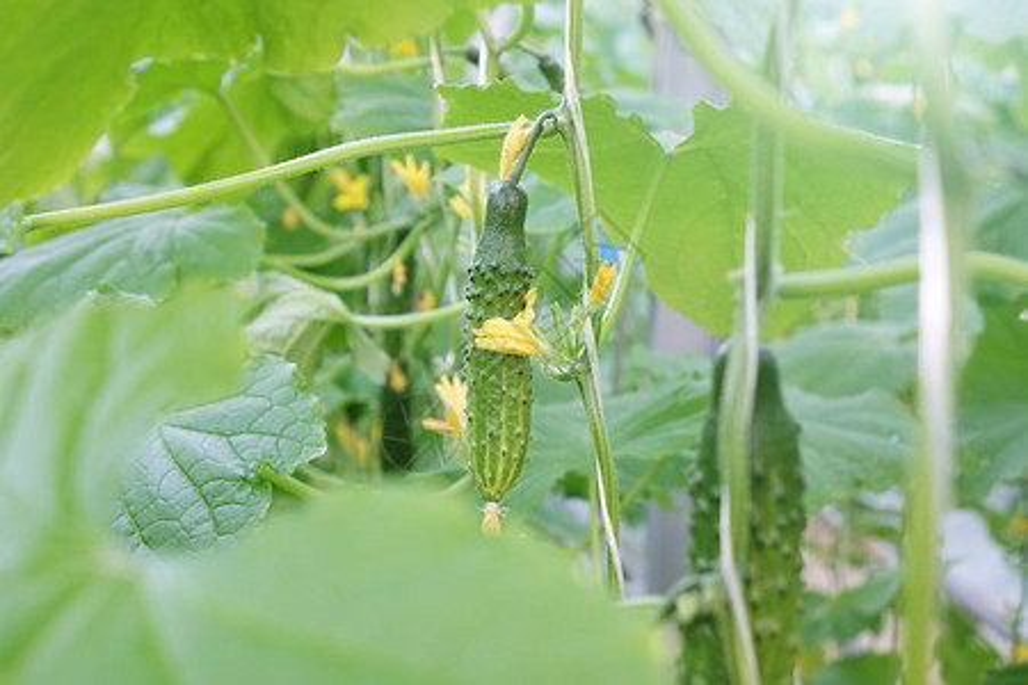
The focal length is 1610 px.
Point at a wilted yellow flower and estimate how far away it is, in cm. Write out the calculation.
Pixel: (512, 332)
Opposite edges: (476, 345), (531, 327)
Span in pixels = √((531 − 476)² + (345 − 327)²) = 58 px
Actual span ≈ 1.9 cm
Depth = focal length × actual span ÷ span in pixels = 1610 × 1.9 ÷ 58 = 52.7 cm
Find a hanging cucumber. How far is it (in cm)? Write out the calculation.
Pixel: (487, 364)
Opposite edges: (492, 528), (501, 181)
Span in pixels = √((501 − 492)² + (528 − 181)²) = 347 px
Actual span ≈ 11.5 cm
Depth = focal length × actual span ÷ span in pixels = 1610 × 11.5 ÷ 347 = 53.4 cm
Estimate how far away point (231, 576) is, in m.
0.37
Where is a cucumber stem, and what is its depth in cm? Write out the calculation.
Pixel: (266, 176)
Opposite edges: (28, 227), (508, 122)
Span in pixels = √((508 − 28)² + (227 − 122)²) = 491 px
Actual span ≈ 17.4 cm
Depth = focal length × actual span ÷ span in pixels = 1610 × 17.4 ÷ 491 = 57.1 cm
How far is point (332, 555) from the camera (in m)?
0.37
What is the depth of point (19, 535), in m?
0.38
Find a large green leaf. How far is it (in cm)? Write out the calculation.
Pixel: (691, 195)
Opposite edges: (448, 122), (873, 222)
Span in pixels = √((873 − 448)² + (222 − 122)²) = 437 px
Actual span ≈ 18.8 cm
Depth = focal length × actual span ÷ span in pixels = 1610 × 18.8 ÷ 437 = 69.3 cm
